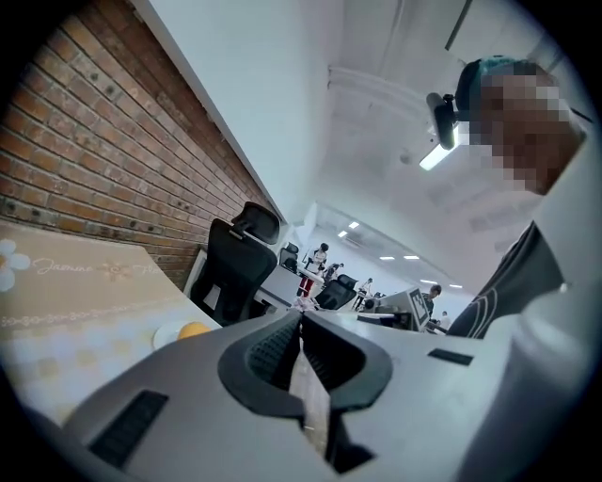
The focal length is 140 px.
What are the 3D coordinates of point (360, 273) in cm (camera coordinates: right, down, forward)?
(236.9, 128.7, 533.8)

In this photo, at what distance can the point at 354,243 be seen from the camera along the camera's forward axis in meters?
5.549

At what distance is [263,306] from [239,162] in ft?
3.777

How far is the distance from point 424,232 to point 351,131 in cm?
258.4

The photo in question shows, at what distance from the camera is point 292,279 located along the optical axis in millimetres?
1632

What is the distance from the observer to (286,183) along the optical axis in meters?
1.665

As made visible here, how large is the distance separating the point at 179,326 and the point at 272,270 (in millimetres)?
555

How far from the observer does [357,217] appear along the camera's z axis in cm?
269.0

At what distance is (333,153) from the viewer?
8.970ft

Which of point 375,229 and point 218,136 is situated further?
point 375,229

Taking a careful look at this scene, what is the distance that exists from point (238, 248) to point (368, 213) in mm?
2645

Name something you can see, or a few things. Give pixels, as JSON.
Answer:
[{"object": "food", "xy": [193, 329]}]

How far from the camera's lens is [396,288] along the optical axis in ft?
16.595

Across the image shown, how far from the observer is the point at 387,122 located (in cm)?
147.4

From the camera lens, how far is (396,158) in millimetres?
2014

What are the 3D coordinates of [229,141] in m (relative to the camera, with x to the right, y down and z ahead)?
(-0.444, -0.614, 0.711)

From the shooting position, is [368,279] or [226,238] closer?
[226,238]

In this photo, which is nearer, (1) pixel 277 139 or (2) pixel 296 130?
(1) pixel 277 139
